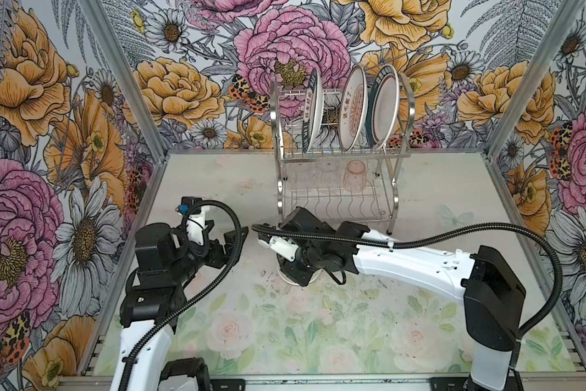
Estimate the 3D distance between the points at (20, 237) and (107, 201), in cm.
29.6
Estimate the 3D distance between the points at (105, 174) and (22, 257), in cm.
32.5
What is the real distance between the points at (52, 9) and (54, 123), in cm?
25.2
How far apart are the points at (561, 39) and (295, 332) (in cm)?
103.7
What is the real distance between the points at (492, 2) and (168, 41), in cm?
87.7
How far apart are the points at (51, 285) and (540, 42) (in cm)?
137.9
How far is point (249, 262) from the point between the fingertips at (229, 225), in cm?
23.1
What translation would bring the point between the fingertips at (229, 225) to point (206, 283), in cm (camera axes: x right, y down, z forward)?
-9.5, 17.1, 14.7
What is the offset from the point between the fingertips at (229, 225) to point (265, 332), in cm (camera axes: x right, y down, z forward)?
7.1, 26.8, 6.8
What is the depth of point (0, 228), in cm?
63.2
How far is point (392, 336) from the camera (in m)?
0.840
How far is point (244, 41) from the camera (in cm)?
98.2
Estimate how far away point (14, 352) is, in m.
0.658
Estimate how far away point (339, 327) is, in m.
0.852
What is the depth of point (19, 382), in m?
0.668
